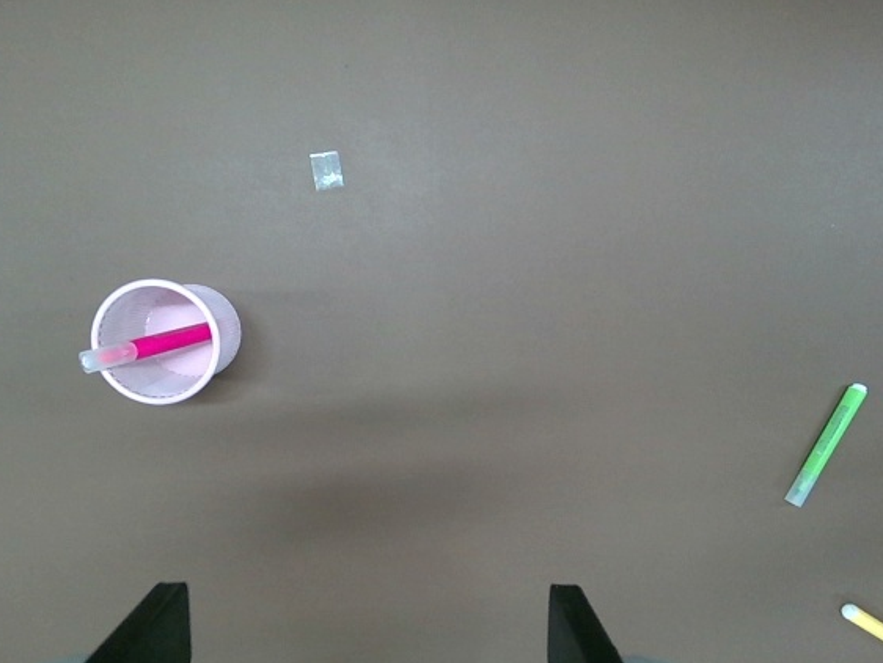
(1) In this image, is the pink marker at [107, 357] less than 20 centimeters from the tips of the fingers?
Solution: no
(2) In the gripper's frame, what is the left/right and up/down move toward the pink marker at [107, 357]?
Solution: left: 20.4 centimeters and up: 4.6 centimeters
